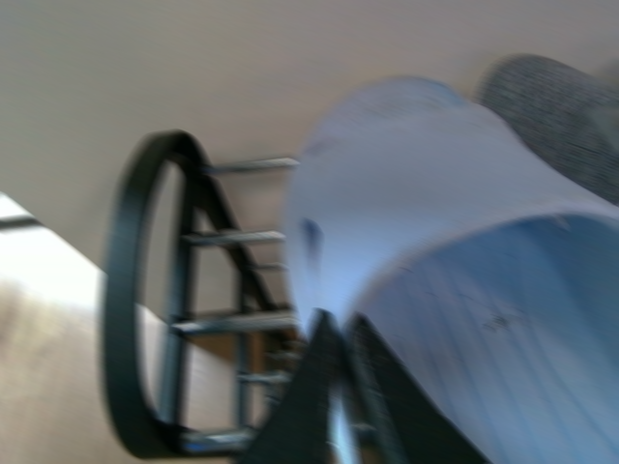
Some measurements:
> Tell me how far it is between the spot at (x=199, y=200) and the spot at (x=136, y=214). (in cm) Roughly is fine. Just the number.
9
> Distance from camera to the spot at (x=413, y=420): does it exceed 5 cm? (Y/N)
Y
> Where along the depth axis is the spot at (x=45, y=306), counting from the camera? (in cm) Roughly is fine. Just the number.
82
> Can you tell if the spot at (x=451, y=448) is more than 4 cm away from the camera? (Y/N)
Y
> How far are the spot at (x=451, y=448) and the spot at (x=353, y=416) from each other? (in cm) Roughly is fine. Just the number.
3
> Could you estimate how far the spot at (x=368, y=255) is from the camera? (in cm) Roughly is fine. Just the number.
9
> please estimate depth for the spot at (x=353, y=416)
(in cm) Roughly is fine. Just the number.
9
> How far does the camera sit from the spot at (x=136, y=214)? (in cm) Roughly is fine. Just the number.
17
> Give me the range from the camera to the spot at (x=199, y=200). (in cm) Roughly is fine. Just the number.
26
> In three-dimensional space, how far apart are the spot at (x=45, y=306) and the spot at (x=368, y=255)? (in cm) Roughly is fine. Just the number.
94
